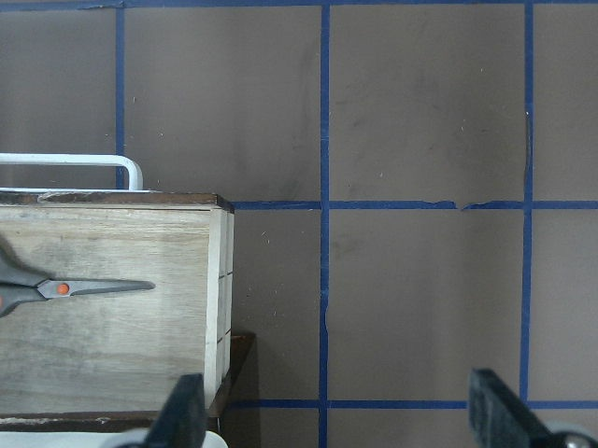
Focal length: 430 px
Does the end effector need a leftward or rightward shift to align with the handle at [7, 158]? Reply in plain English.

To grasp the handle at [7, 158], the jaws have to slide left.

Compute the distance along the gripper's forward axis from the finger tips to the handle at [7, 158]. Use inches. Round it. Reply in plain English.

The axial distance from the jaws to the handle at [7, 158] is 9 in.

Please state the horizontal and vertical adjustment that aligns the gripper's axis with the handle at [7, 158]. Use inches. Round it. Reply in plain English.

Aligning the claw with the handle at [7, 158] in the tool frame takes 11 in to the left and 4 in up.

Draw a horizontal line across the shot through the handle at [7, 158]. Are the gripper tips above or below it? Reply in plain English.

The gripper tips appear below the handle at [7, 158] in the shot.

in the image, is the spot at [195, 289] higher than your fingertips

Yes.

